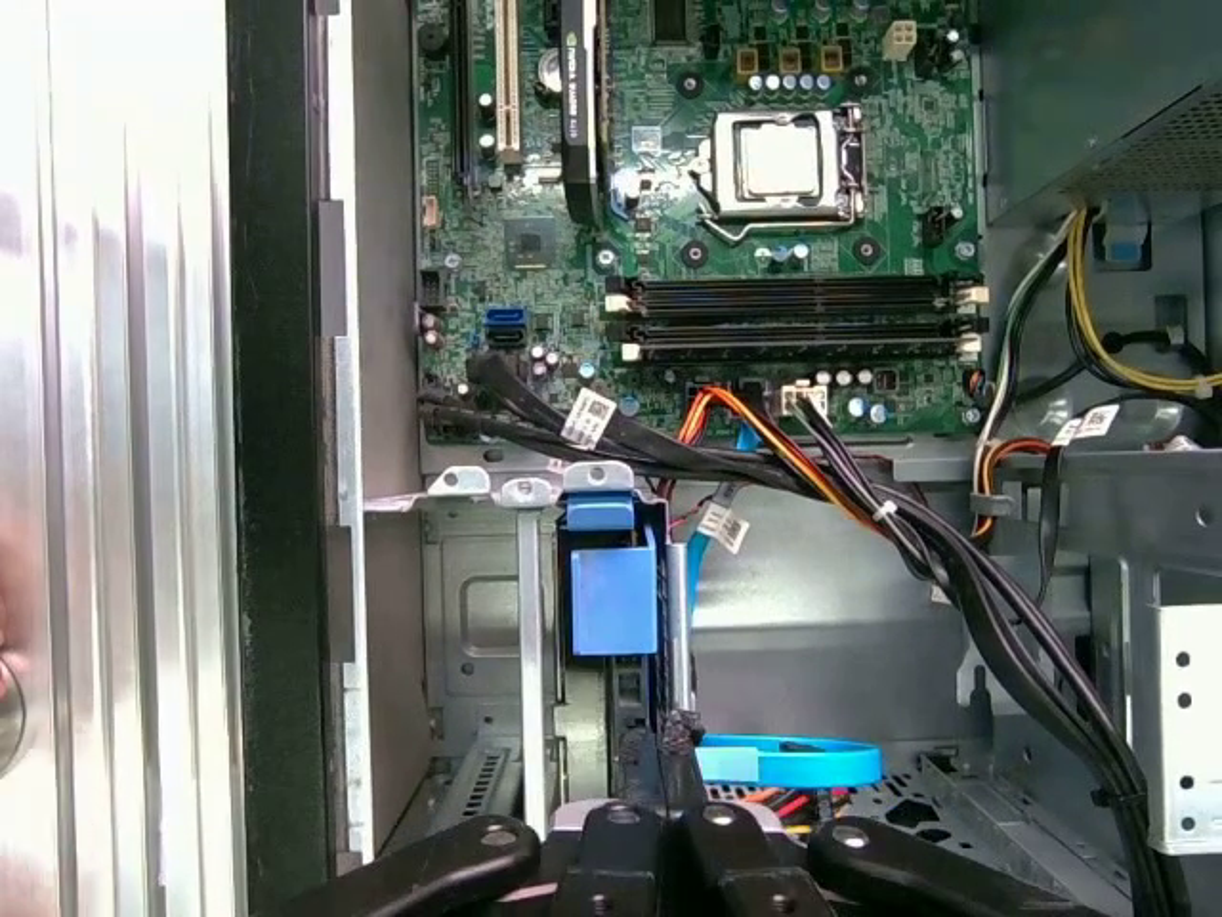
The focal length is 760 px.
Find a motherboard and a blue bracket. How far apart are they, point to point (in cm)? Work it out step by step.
Motherboard: pixel (680, 195), depth: about 32.8 cm
Blue bracket: pixel (787, 763), depth: about 20.3 cm
Offset across the image: about 19.9 cm
Depth offset = 32.8 - 20.3 = 12.5 cm
Total distance = sqrt(offset across the image^2 + depth offset^2) = sqrt(19.9^2 + 12.5^2) = 23.5 cm
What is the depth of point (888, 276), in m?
0.32
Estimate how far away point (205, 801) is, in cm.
34.5
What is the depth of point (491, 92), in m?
0.32
